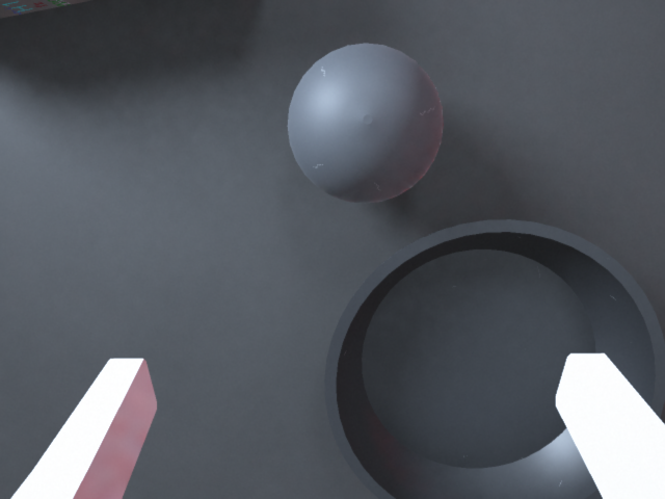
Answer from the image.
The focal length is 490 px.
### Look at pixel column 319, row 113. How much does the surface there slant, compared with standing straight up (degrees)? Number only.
54

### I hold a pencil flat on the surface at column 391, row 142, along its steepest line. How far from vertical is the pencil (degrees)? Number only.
67

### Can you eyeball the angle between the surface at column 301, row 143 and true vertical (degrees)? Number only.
34

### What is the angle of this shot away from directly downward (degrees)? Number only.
10

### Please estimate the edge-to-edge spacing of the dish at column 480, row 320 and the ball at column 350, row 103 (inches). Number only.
0.5

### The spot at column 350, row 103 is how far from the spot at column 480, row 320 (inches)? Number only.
3.4

